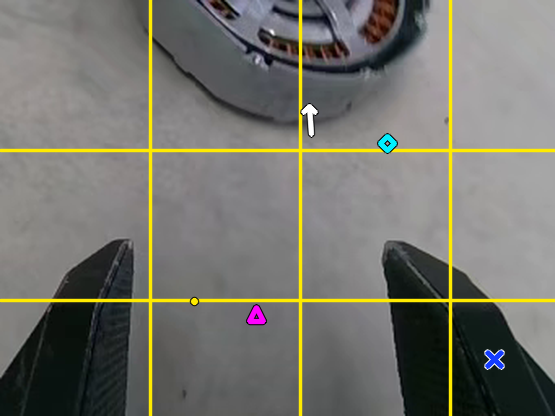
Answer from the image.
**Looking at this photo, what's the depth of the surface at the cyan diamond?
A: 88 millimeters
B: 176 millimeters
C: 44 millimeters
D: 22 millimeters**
B

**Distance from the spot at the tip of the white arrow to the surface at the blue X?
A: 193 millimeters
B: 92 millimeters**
B

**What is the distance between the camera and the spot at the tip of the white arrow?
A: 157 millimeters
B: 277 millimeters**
A

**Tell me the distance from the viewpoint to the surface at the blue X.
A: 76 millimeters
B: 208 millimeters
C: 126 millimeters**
A

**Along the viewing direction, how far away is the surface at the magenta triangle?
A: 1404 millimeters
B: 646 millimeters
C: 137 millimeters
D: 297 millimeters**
C

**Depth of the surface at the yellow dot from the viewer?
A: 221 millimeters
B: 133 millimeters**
B

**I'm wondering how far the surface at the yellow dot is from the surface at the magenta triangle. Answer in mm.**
13 millimeters.

